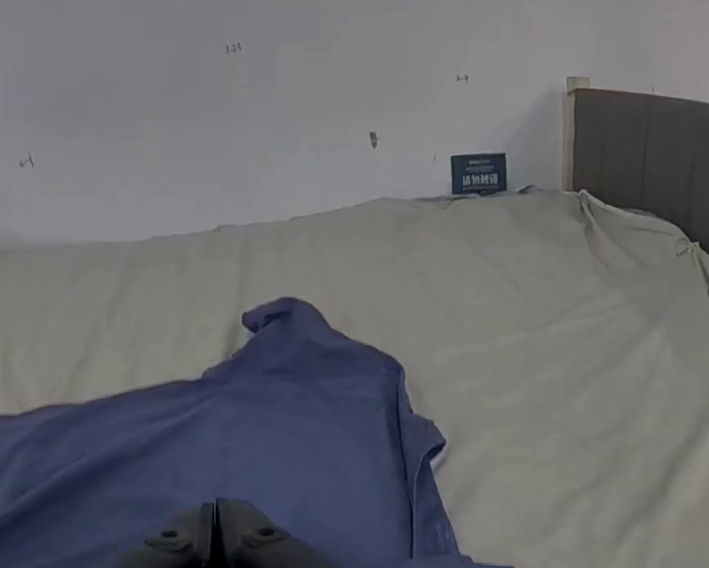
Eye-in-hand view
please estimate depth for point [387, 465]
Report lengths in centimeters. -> It's roughly 39.8 centimeters from the lens.
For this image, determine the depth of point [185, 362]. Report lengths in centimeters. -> Point [185, 362] sits about 55.6 centimeters away.
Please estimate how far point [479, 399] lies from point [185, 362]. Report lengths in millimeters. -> I'd say 356 millimeters.
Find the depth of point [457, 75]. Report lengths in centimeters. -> The depth is 122.2 centimeters.
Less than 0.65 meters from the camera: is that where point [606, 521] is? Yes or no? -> Yes.
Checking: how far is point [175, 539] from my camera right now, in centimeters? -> It's roughly 7.8 centimeters from the lens.
